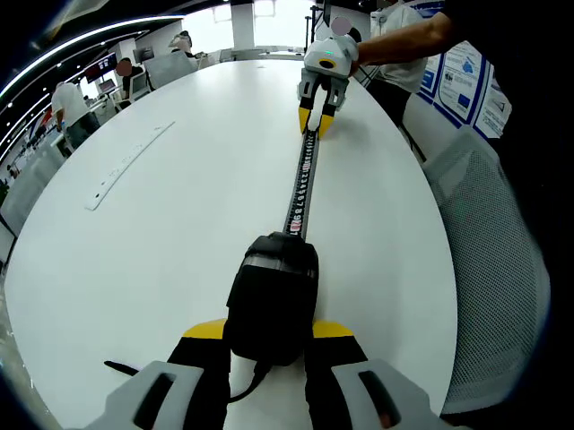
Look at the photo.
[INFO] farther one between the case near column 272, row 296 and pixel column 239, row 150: Pixel column 239, row 150.
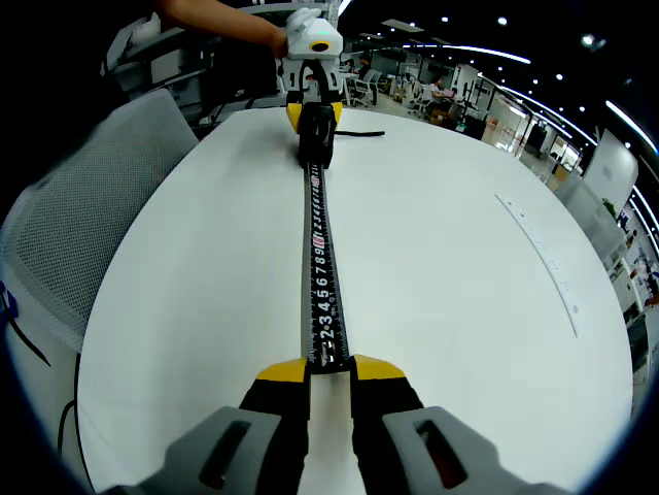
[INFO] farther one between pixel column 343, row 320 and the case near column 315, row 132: The case near column 315, row 132.
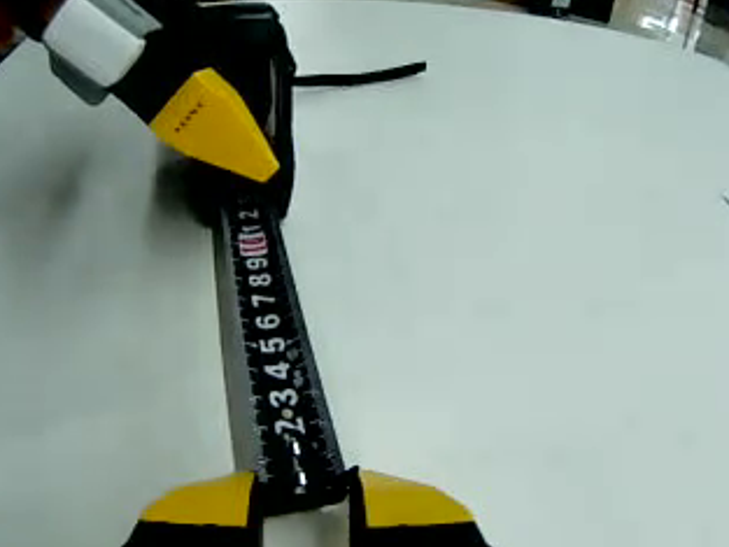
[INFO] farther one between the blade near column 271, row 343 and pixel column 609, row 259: Pixel column 609, row 259.
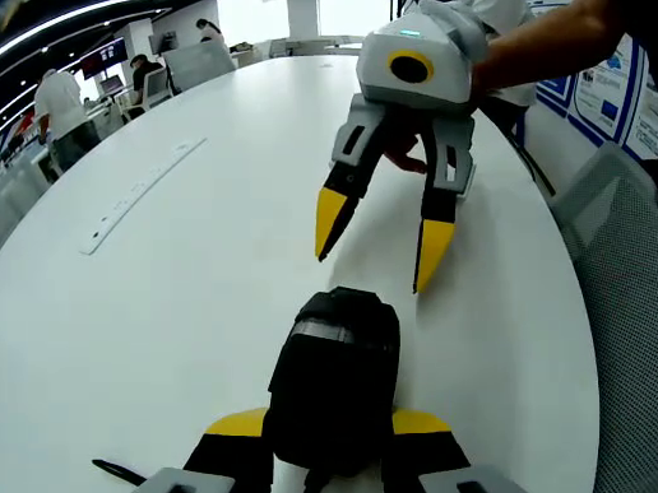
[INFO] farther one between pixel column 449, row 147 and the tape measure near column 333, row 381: Pixel column 449, row 147.
